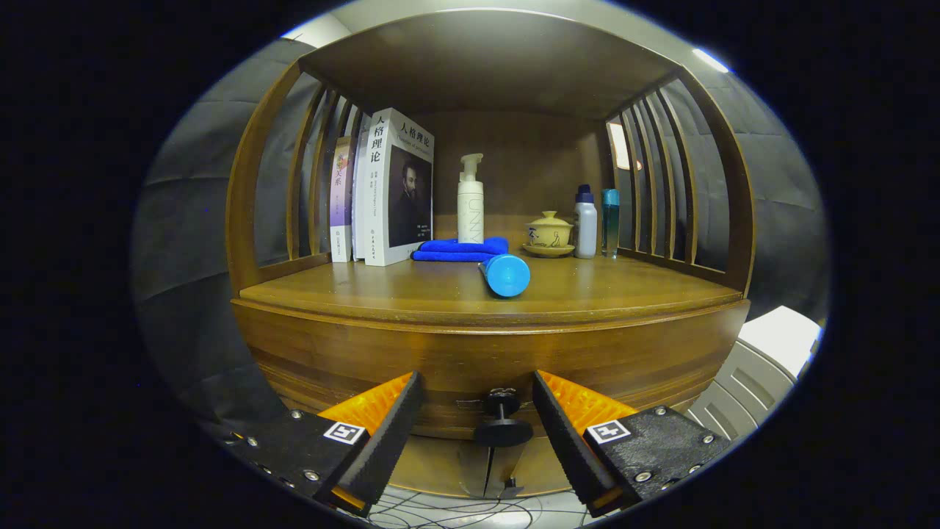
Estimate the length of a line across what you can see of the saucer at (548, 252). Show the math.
Real size ≈ 7.5 cm
Edge pixels: (526, 250), (572, 250)
Size in pixels = 572 - 526 = 46 px
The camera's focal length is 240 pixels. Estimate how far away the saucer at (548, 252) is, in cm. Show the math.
Distance from the camera = focal length * real size / size in pixels = 240 * 7.5 / 46 = 39.1 cm
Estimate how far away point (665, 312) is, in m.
0.14
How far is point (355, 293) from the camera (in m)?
0.18
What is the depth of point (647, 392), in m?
0.14
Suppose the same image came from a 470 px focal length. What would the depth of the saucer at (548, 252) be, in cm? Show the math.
Distance from the camera = focal length * real size / size in pixels = 470 * 7.5 / 46 = 76.6 cm
